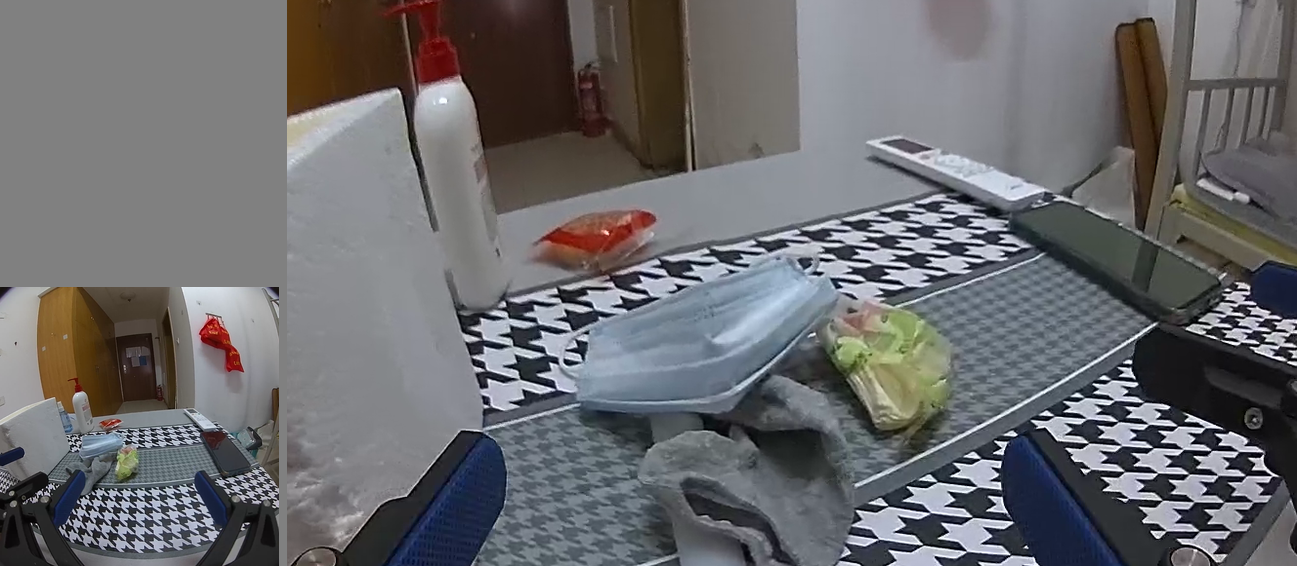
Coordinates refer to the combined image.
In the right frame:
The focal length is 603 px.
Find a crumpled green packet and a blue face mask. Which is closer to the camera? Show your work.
Crumpled green packet: pixel (890, 360), depth ~ 25.4 cm
Blue face mask: pixel (705, 347), depth ~ 22.6 cm
Comparison: 22.6 < 25.4
Closer: blue face mask
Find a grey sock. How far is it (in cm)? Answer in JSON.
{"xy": [756, 487], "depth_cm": 21.1}
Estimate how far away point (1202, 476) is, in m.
0.200
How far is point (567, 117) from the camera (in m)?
3.736
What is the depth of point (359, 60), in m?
1.944
